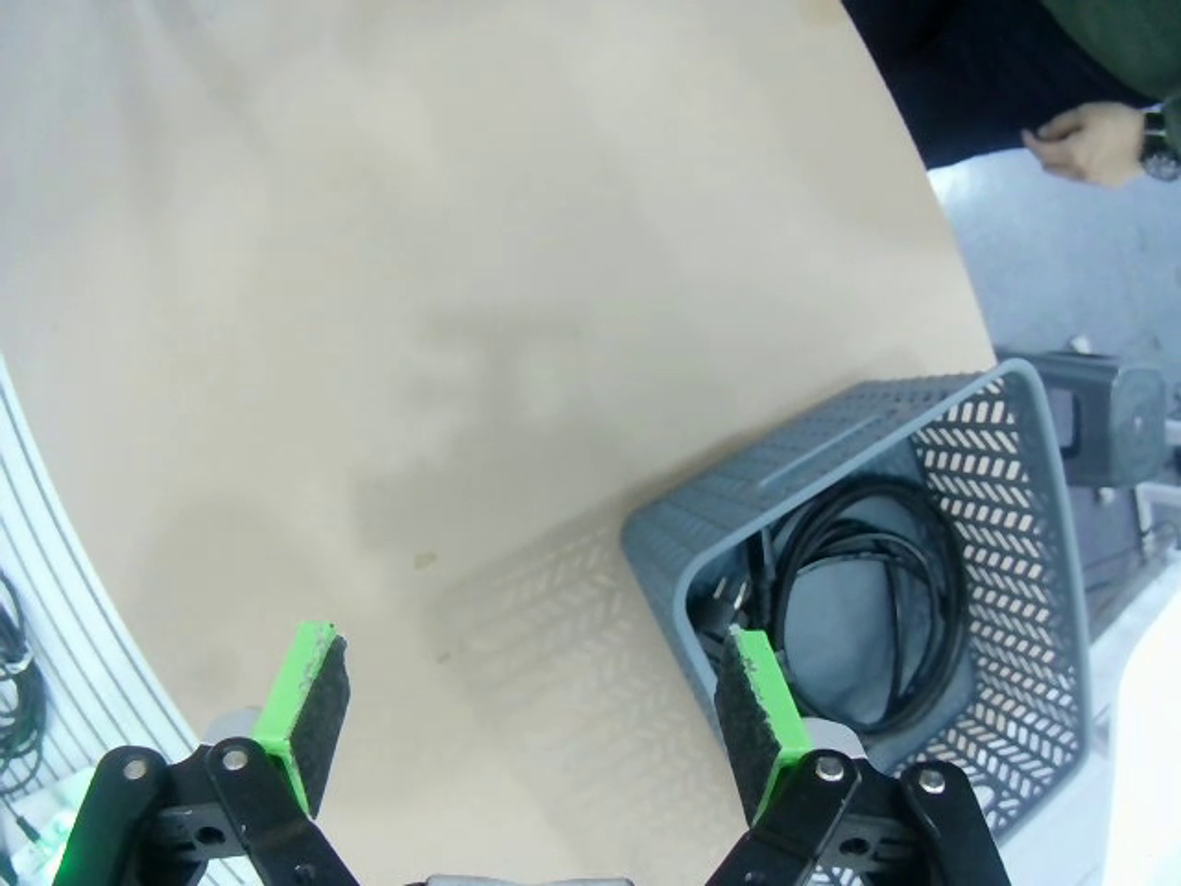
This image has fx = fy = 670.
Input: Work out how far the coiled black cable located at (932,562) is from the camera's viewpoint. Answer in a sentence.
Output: The coiled black cable located at (932,562) sits about 41.8 cm away.
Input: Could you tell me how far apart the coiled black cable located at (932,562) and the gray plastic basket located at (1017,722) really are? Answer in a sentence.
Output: I get 15.0 cm.
